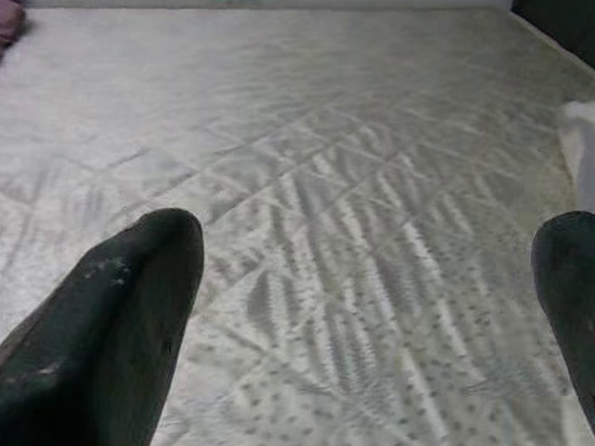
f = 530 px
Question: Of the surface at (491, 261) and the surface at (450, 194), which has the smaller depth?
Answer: The surface at (491, 261)

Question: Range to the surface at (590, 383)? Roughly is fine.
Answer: About 0.08 meters

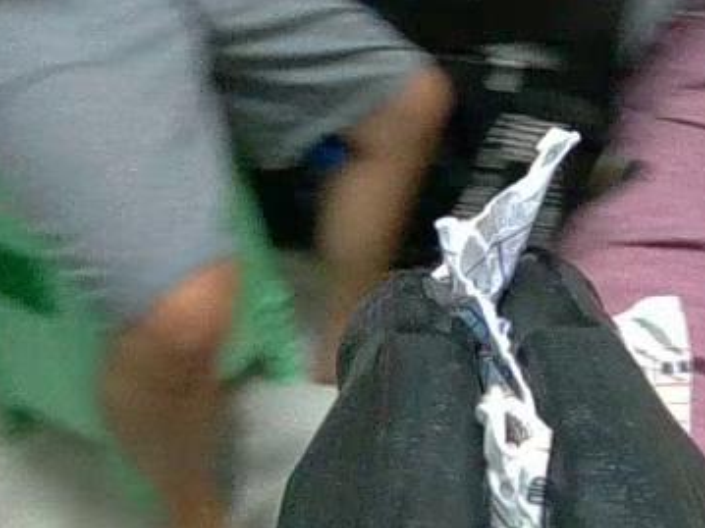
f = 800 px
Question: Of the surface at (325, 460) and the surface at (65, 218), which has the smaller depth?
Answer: The surface at (325, 460)

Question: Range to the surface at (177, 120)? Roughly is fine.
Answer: About 0.72 meters

